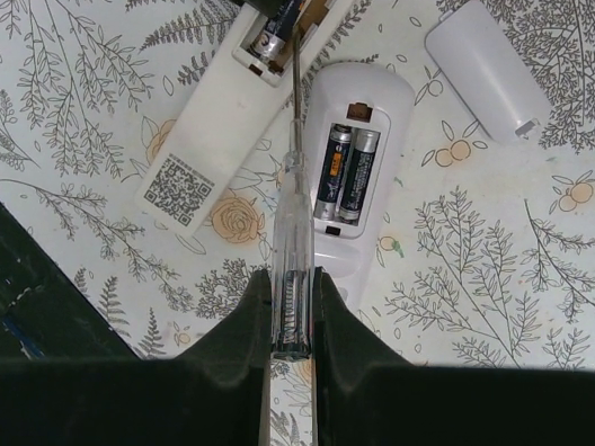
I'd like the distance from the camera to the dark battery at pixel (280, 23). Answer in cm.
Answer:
around 17.7 centimetres
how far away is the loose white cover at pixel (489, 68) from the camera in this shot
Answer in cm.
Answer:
around 18.5 centimetres
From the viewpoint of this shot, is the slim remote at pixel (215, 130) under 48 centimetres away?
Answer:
yes
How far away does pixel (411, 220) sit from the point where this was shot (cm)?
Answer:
around 22.3 centimetres
